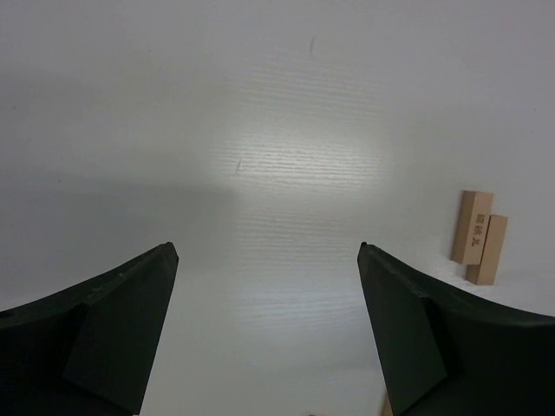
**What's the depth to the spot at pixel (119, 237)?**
252 millimetres

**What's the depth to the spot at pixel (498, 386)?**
59 millimetres

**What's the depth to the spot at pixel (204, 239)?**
271 millimetres

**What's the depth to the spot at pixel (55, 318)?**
72 millimetres

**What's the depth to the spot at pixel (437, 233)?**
342 millimetres

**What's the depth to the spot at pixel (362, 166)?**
303 millimetres

